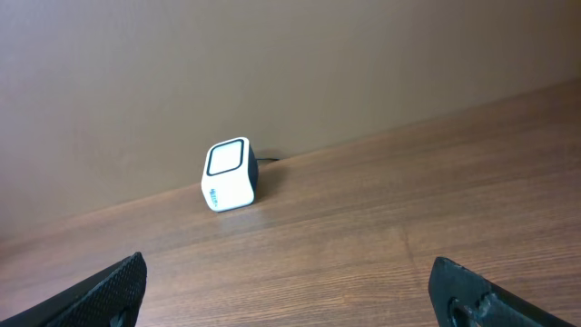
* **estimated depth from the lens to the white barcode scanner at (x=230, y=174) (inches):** 20
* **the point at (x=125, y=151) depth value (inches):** 26
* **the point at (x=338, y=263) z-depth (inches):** 13
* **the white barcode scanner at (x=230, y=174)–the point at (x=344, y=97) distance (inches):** 11
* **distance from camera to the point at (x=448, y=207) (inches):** 14
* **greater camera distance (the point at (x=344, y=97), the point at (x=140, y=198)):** point at (x=140, y=198)
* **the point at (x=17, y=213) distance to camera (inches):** 30
